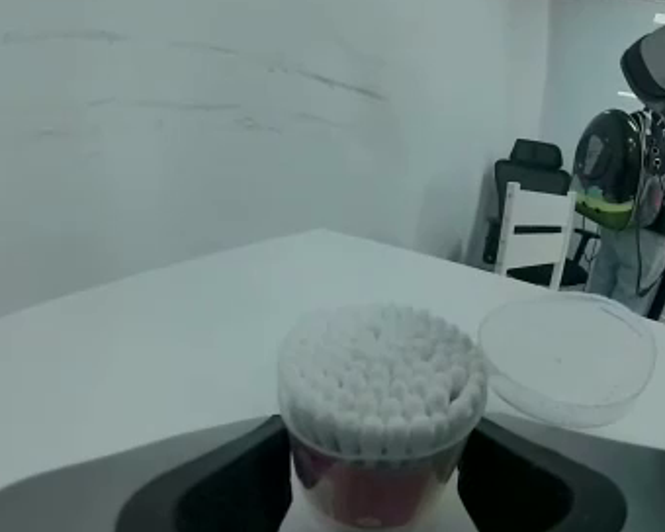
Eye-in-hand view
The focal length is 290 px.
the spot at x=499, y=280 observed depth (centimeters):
31.4
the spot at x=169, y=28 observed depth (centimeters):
38.3
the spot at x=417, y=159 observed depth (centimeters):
103.5
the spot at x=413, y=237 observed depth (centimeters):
118.2
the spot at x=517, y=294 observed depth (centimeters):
28.5
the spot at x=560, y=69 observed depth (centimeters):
142.2
